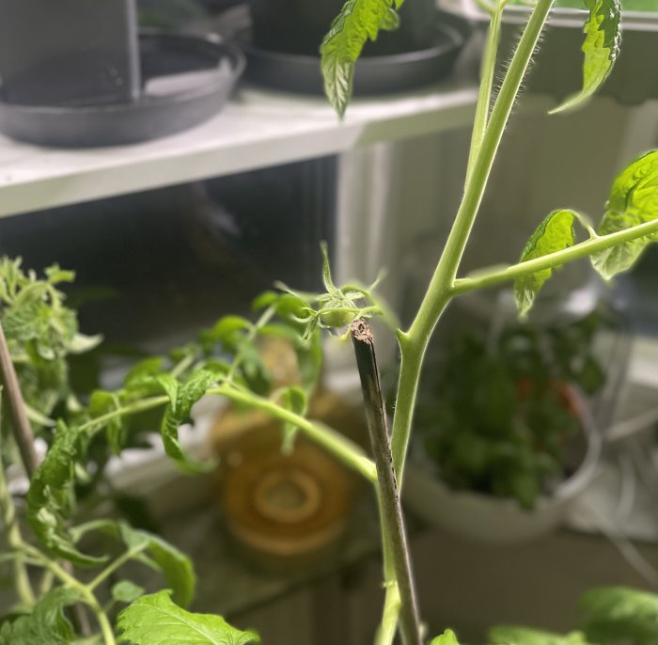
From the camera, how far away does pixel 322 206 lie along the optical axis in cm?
76

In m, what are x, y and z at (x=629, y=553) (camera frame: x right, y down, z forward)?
(0.46, 0.35, 1.05)

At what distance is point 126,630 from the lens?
343 millimetres

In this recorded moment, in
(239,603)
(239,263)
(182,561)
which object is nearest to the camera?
(182,561)

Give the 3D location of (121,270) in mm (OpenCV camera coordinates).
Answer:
(-204, -51, 681)

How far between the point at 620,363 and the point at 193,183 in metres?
0.70

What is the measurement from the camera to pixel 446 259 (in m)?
0.34

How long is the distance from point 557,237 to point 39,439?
0.44 meters

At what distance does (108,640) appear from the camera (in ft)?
1.33

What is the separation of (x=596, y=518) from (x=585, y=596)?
0.47 metres

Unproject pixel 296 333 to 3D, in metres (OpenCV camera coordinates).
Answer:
(-0.02, 0.01, 0.50)

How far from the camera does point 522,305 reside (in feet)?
1.25

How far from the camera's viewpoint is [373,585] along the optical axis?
108cm

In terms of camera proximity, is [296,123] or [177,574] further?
[296,123]

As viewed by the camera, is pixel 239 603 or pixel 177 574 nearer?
pixel 177 574

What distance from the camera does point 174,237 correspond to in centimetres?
70

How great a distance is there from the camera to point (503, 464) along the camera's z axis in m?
0.85

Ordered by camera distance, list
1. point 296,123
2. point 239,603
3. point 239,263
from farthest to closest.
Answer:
point 239,603 > point 239,263 > point 296,123

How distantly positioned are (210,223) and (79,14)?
0.74 ft

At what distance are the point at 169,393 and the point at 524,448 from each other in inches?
22.7

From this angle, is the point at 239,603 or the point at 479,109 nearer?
the point at 479,109

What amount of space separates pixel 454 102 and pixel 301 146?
0.53 feet

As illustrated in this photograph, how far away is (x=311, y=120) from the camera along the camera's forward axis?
2.04 feet
